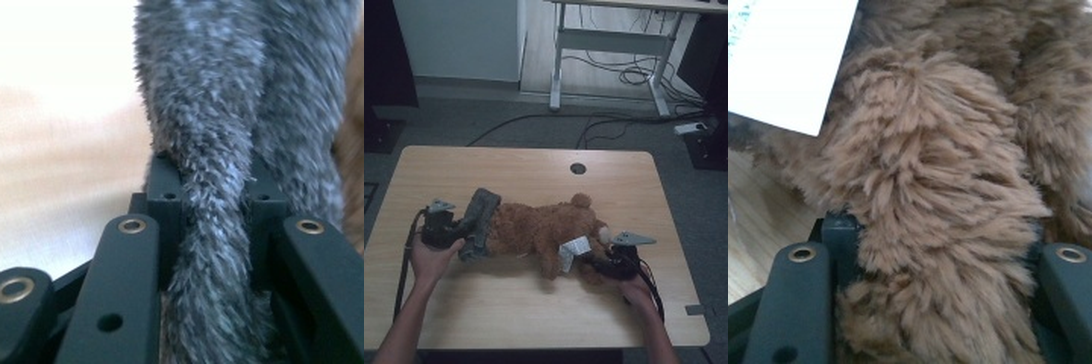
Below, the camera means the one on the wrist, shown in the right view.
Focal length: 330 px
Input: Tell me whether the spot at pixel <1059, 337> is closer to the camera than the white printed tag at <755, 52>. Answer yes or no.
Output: Yes
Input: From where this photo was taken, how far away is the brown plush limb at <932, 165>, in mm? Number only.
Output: 77
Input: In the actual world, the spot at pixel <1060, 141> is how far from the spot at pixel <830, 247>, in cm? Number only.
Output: 7.6
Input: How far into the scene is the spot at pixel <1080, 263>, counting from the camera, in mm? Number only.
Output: 71
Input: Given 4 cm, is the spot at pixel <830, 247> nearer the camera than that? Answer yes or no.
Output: No
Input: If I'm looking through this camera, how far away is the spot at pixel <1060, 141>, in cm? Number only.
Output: 10.4
